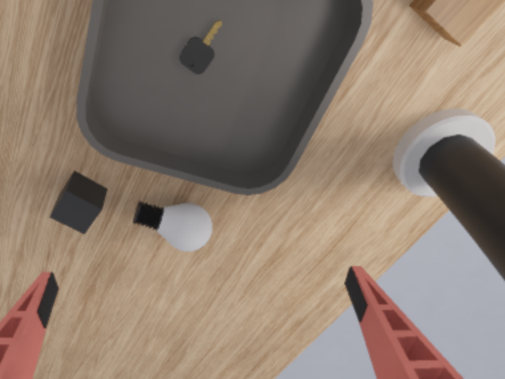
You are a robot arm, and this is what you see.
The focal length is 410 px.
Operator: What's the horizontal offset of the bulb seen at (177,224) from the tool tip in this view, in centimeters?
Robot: 2.0 centimeters left
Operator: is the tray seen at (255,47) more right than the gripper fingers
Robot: Yes
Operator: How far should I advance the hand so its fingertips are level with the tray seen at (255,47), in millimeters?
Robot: Roughly 275 millimeters
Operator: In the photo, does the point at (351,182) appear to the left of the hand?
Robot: No
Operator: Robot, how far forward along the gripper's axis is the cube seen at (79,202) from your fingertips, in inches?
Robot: Roughly 9.1 inches
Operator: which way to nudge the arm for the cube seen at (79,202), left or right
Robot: Left
